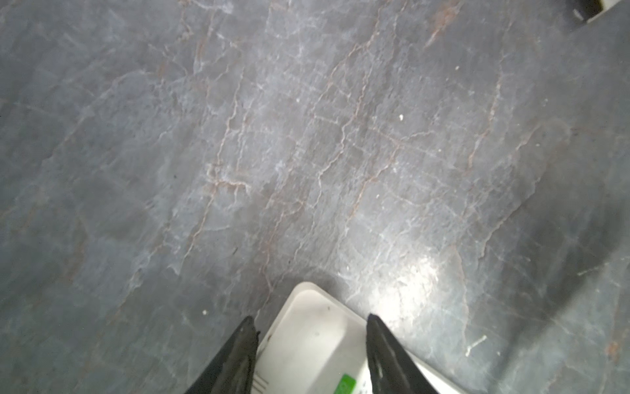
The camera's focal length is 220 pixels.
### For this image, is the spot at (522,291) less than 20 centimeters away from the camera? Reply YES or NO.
YES.

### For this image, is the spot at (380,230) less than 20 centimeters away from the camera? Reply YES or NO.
YES.

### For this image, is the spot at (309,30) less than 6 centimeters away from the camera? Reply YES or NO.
NO.

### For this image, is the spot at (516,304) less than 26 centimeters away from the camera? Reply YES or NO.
YES.

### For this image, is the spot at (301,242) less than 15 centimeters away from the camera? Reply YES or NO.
YES.

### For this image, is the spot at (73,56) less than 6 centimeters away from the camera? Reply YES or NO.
NO.

